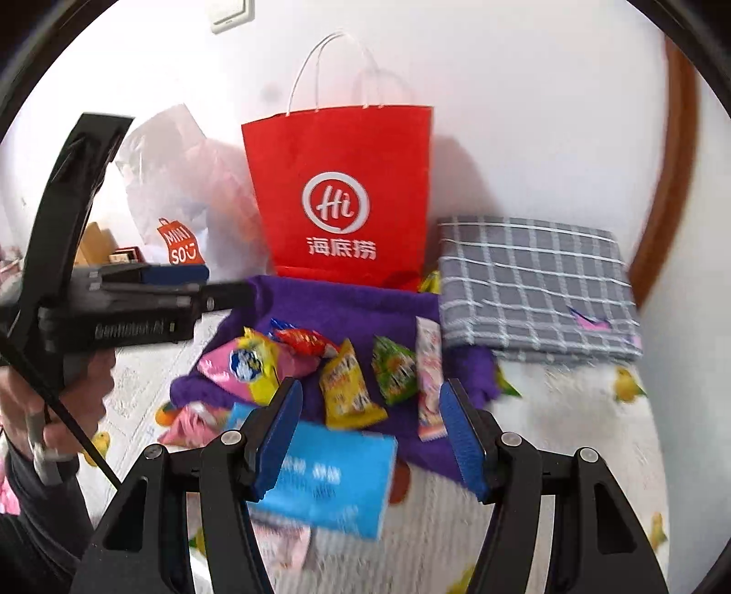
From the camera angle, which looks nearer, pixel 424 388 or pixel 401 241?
pixel 424 388

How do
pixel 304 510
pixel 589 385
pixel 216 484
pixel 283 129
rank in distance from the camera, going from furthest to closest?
pixel 589 385
pixel 283 129
pixel 304 510
pixel 216 484

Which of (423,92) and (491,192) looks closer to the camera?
(423,92)

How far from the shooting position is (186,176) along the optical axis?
0.944 feet

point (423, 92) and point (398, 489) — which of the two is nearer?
point (398, 489)

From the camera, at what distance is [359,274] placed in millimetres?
398

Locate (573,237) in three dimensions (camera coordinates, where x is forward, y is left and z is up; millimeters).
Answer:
(372, -340, 123)

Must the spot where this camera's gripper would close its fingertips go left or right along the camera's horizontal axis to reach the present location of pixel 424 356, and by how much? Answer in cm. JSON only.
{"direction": "right", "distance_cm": 5.4}

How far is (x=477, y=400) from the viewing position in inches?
10.33

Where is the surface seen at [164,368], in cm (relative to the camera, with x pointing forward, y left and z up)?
(32.9, 30.7, -8.7)

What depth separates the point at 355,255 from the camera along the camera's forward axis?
0.377 metres

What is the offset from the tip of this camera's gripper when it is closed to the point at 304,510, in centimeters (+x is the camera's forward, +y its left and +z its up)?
(4.1, 5.2, -11.5)

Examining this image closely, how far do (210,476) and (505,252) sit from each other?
439 mm

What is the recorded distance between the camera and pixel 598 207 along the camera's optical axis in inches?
14.12

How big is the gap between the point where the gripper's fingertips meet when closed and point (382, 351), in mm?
163

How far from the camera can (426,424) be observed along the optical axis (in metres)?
0.268

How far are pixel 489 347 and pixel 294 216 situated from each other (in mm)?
298

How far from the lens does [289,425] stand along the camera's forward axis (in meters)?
0.096

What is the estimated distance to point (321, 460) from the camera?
200mm

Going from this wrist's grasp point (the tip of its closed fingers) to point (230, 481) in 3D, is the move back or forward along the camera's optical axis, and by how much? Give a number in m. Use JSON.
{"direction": "back", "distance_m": 0.074}

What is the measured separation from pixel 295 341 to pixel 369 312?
0.123 m

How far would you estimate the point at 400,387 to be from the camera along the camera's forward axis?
293 mm

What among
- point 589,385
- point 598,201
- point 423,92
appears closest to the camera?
point 589,385

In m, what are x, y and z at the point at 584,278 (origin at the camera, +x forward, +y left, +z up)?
(0.355, -0.343, 0.051)

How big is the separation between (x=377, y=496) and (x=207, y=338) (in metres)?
0.332

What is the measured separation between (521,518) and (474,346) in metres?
0.278

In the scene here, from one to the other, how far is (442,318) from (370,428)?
0.516 feet
